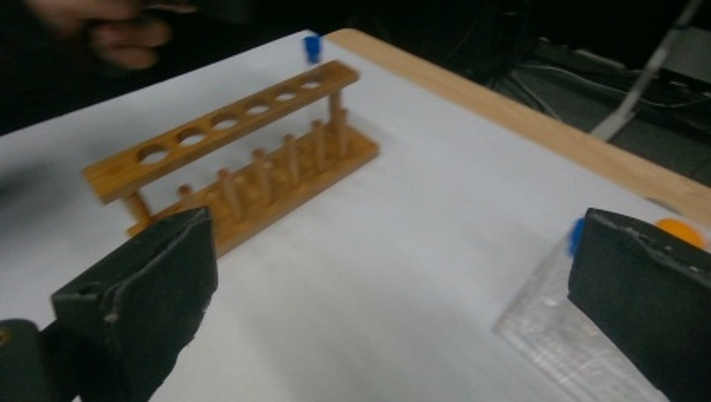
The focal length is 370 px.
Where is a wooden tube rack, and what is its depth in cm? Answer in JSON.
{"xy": [255, 193], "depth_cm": 33.4}
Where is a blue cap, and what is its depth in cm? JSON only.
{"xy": [312, 41], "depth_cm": 31.0}
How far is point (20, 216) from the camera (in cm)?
33.0
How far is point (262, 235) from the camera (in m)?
0.320
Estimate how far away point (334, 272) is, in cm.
29.6
